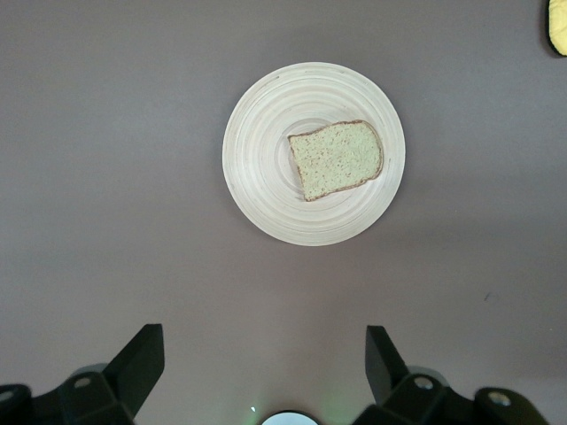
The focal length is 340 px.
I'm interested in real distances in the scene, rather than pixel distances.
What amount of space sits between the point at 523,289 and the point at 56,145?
911mm

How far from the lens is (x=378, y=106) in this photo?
0.553 m

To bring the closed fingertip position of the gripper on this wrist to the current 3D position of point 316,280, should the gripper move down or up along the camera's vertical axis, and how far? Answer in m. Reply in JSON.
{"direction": "down", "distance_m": 0.060}

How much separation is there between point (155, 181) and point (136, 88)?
16.6cm

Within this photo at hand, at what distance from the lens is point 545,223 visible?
60.9cm

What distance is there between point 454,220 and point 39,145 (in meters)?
0.779

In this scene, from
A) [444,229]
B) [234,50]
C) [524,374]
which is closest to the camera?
[234,50]

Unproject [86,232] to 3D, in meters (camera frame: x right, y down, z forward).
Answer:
(-0.390, 0.031, 0.664)

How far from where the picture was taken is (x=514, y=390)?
0.678 metres

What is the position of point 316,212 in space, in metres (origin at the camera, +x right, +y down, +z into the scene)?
(0.054, -0.008, 0.612)

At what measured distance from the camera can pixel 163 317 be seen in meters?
0.692

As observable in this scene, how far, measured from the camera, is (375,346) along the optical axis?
0.133 metres

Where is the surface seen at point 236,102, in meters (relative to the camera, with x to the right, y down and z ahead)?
(-0.089, -0.201, 0.604)

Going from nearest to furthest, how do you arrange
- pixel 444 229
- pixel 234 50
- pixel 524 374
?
pixel 234 50 < pixel 444 229 < pixel 524 374

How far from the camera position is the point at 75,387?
10.2 centimetres

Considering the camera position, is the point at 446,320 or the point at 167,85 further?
the point at 446,320

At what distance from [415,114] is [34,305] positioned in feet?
2.736

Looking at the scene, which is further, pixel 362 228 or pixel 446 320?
pixel 446 320

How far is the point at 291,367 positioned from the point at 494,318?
0.408 m

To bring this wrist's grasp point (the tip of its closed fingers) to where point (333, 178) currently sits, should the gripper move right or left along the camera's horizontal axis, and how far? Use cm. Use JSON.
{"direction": "right", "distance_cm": 9.1}

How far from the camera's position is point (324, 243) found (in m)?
0.608

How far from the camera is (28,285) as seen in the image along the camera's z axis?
2.282 feet

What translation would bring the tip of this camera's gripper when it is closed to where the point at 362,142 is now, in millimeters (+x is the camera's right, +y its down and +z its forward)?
(136, -185, 401)

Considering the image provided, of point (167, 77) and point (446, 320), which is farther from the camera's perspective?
point (446, 320)

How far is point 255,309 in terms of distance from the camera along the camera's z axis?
677mm

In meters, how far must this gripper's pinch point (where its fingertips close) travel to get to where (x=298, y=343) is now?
0.557

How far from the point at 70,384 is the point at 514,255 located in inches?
27.98
